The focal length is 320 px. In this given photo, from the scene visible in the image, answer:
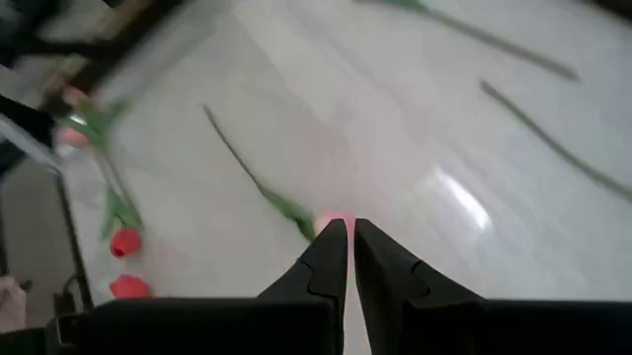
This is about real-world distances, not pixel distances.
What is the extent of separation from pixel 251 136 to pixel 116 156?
0.890 ft

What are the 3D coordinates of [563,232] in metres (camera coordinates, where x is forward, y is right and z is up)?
(0.287, 0.220, -0.047)

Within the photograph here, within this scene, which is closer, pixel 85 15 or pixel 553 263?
pixel 553 263

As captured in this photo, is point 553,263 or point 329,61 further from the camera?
point 329,61

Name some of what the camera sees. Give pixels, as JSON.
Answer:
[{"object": "pink bud", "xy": [323, 221]}]

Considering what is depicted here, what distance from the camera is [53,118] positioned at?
62.8 centimetres

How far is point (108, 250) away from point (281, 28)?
0.433m

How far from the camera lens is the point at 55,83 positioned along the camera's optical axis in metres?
0.653

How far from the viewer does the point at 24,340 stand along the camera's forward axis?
1.257ft

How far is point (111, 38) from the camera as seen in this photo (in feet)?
2.032

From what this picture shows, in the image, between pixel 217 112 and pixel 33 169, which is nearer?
pixel 217 112

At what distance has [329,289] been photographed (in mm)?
62

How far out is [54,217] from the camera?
22.50 inches

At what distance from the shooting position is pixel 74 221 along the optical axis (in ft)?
1.753

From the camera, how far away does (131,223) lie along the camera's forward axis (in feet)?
1.581

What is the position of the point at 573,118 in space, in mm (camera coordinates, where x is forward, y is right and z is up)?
(311, 248, 60)

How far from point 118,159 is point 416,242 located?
49.8cm

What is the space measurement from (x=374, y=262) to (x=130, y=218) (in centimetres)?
51.1
